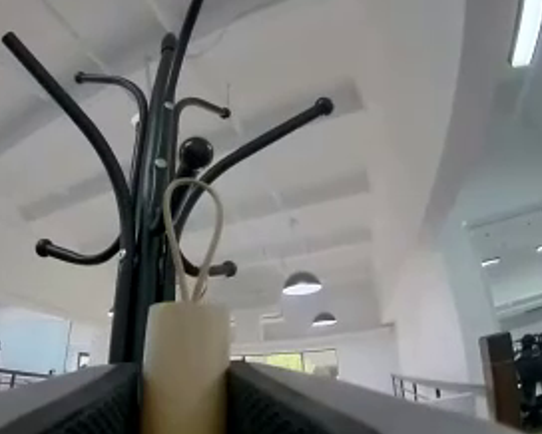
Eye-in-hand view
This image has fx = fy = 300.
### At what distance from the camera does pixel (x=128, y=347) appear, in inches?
Close to 7.8 inches.

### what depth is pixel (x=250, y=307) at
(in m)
6.057 meters.

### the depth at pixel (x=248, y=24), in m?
Maybe 2.222 meters.

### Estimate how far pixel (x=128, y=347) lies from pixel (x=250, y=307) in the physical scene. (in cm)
Around 612.1 centimeters, point to point.

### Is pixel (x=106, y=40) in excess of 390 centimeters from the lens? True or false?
false

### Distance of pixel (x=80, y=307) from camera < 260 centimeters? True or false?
false

